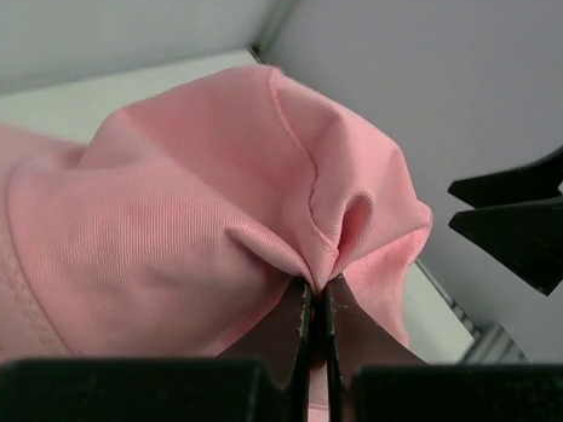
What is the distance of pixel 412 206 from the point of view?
0.509 ft

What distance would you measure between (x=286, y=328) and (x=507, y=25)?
754 mm

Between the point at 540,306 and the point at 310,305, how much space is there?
0.854 m

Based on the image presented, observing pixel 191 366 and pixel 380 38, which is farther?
pixel 380 38

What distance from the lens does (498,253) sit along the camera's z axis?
12.48 inches

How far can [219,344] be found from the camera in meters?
0.156

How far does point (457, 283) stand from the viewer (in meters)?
0.917

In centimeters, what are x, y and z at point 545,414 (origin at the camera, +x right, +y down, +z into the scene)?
(1.8, 1.4, 3.1)

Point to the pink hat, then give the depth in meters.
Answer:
[199,215], 0.146 meters

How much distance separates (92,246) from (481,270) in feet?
2.788

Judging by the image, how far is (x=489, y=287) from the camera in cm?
87.1

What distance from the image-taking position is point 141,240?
0.146m

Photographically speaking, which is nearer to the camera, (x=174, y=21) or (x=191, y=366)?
(x=191, y=366)

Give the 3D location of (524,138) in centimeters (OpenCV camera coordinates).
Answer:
(39.0, -11.7, 73.3)

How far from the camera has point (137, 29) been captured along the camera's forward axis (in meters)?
0.745

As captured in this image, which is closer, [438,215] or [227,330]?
[227,330]

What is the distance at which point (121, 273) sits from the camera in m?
0.148

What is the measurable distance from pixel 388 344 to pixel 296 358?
18mm
